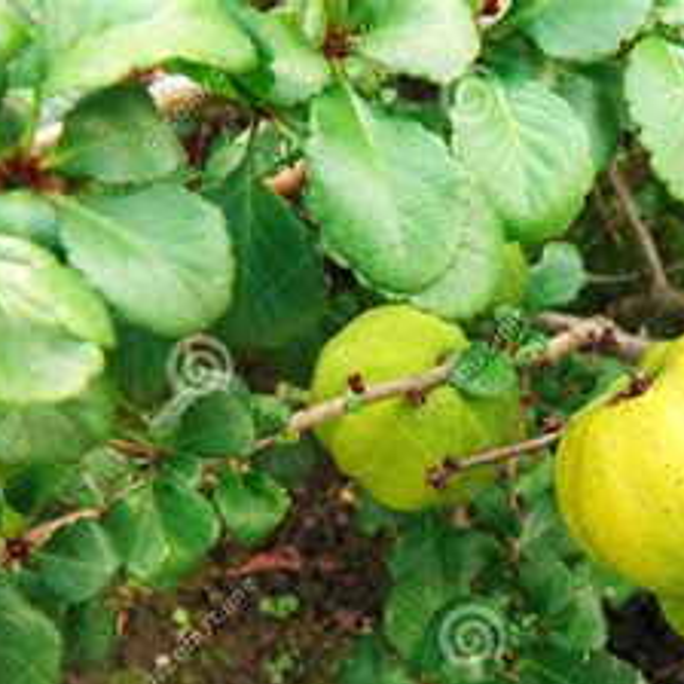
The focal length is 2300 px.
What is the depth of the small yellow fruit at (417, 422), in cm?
44.6
